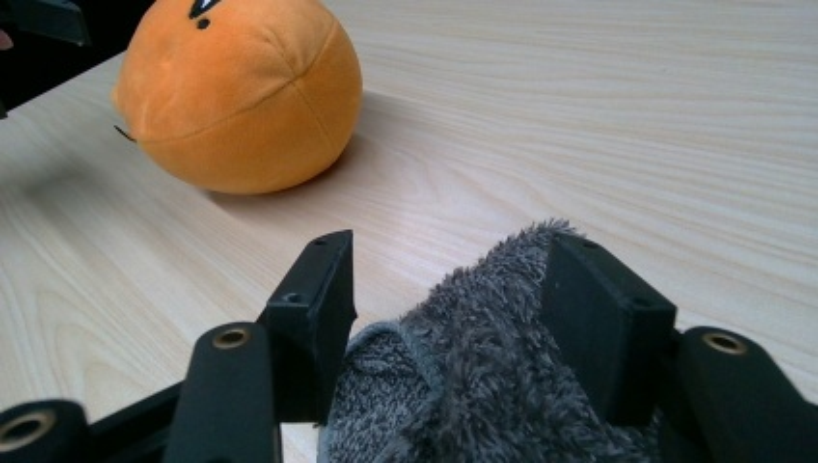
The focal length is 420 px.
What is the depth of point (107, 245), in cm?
25.6
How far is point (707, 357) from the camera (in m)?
0.062
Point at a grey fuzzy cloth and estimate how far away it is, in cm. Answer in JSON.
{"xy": [458, 390], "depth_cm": 10.9}
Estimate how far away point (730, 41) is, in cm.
25.7
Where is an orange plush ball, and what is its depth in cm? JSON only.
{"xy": [236, 91], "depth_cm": 18.7}
